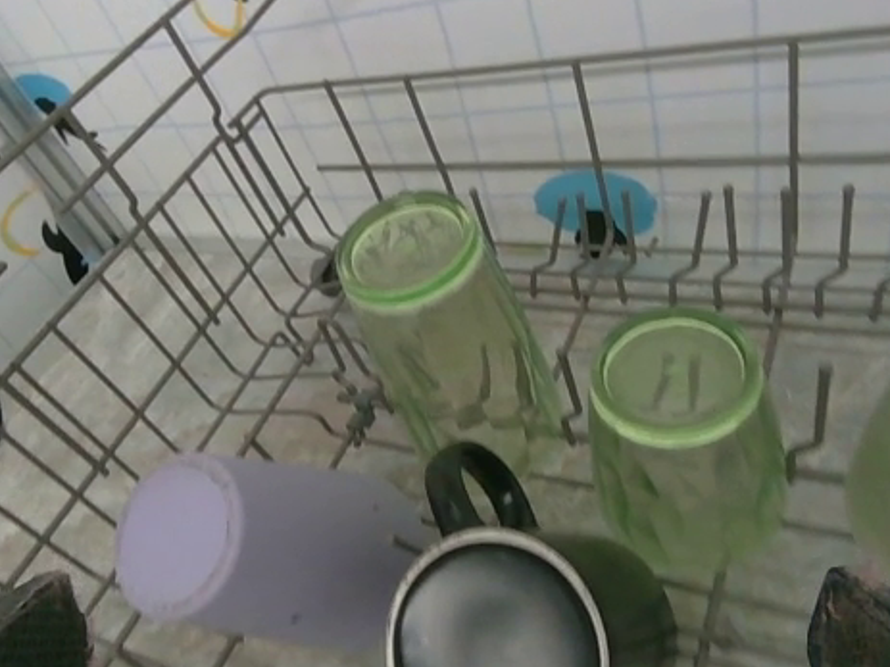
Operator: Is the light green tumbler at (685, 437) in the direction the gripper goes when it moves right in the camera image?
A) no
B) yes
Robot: B
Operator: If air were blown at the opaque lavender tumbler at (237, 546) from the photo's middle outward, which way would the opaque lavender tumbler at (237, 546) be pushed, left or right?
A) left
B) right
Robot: A
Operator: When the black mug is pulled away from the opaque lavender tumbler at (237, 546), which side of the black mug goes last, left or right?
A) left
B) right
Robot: A
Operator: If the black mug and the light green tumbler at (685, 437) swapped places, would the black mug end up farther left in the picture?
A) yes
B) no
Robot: B
